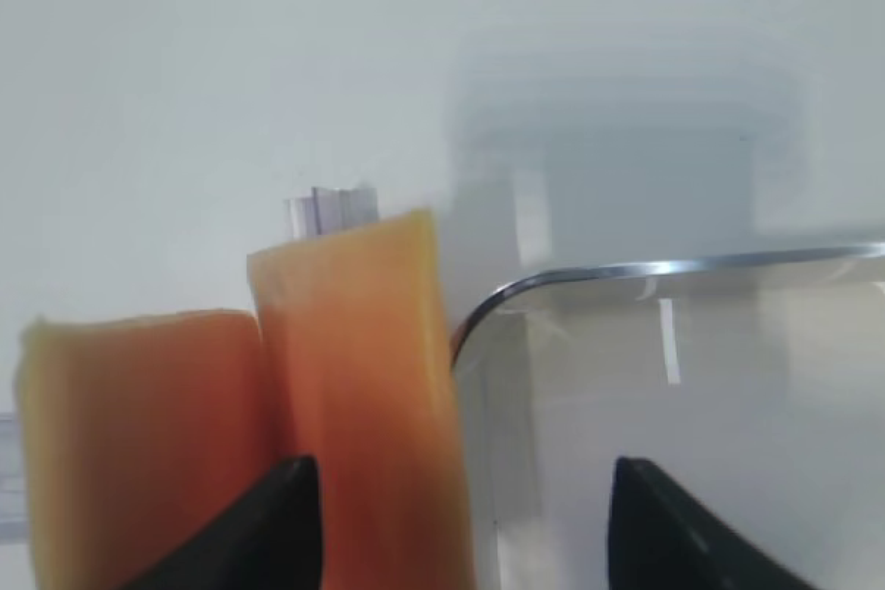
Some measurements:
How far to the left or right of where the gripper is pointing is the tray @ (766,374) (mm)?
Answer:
Right: 79 mm
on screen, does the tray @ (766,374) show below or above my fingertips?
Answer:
Above
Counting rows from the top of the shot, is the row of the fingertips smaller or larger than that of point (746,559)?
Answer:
Smaller
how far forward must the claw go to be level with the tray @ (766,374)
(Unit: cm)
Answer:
~6.5 cm
